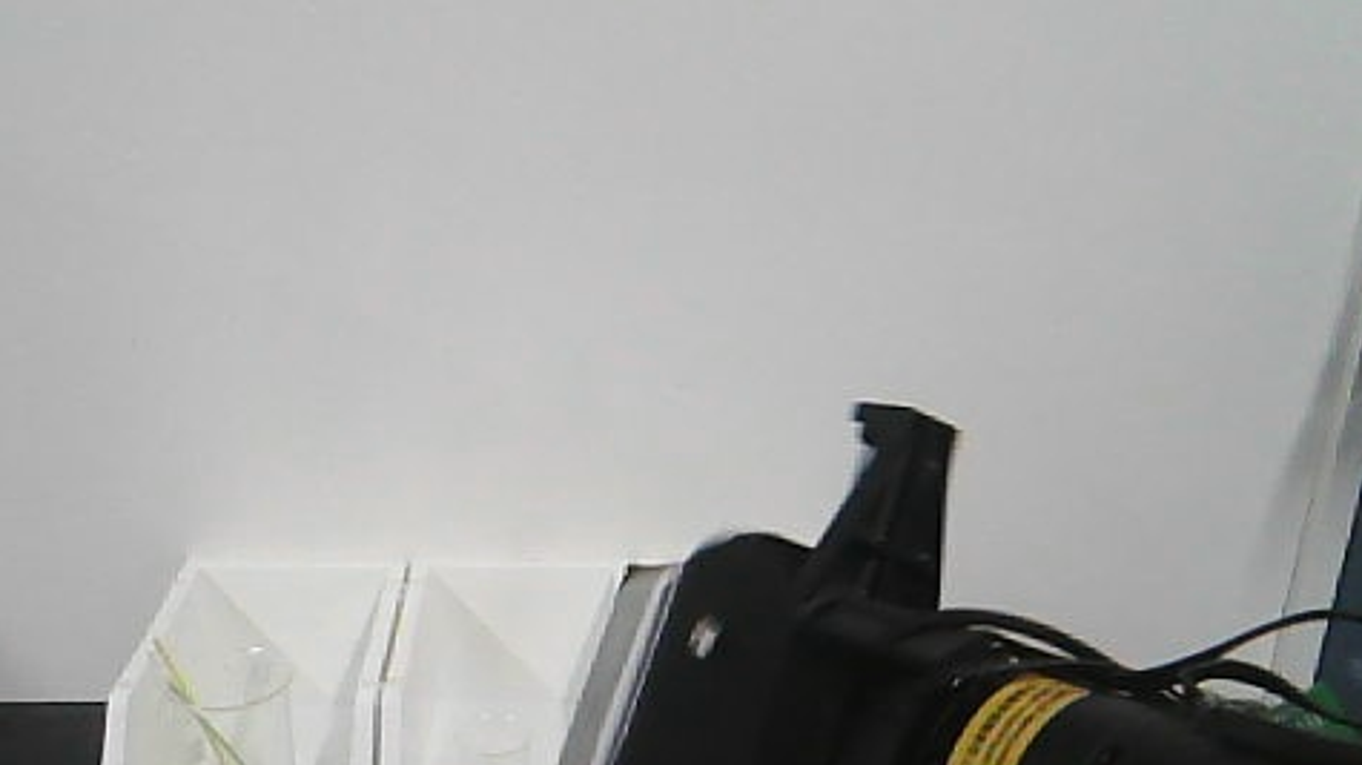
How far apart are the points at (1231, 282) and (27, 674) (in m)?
0.876
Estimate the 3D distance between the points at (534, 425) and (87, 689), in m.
0.386
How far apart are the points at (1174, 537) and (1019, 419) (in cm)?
15.1
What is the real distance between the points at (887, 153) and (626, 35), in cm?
17.8
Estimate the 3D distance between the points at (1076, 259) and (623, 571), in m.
0.361
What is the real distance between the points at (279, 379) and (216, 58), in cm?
20.0
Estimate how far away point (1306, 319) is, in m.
0.924
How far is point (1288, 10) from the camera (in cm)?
84.6
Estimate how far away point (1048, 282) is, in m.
0.921
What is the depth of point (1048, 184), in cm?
89.4
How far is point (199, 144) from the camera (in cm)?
87.8
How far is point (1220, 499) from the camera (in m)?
0.985
